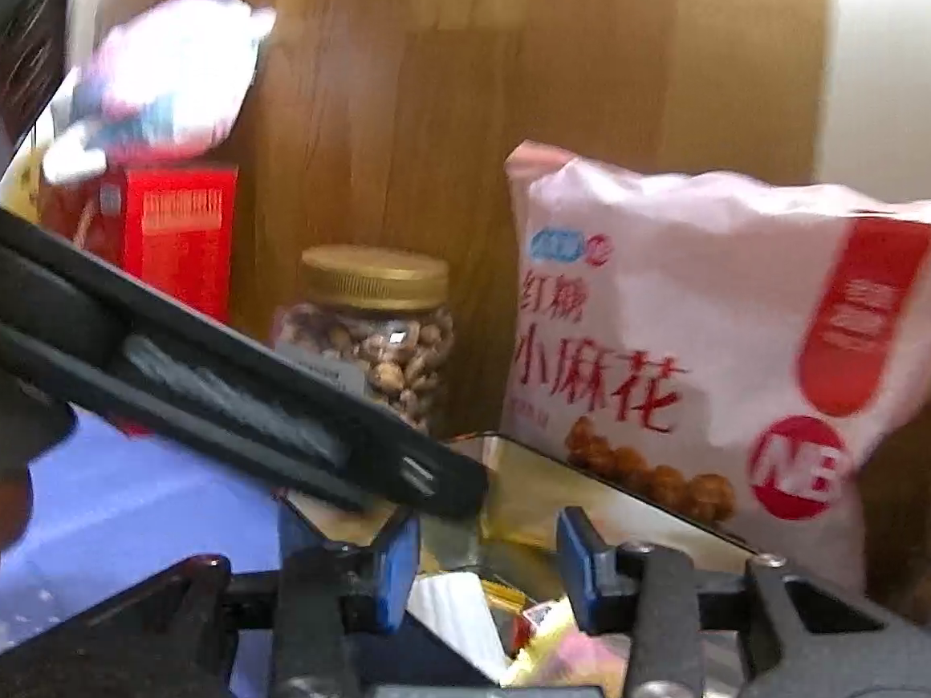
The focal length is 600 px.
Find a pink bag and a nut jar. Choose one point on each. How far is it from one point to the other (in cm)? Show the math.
Pink bag: at (722, 344), depth: about 23.9 cm
Nut jar: at (374, 307), depth: about 31.6 cm
Gap across the image: about 16.1 cm
Depth gap = 31.6 - 23.9 = 7.7 cm
Straight-line distance = sqrt(gap across the image^2 + depth gap^2) = sqrt(16.1^2 + 7.7^2) = 17.8 cm
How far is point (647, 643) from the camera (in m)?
0.066
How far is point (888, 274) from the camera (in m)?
0.210
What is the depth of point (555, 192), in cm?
28.8
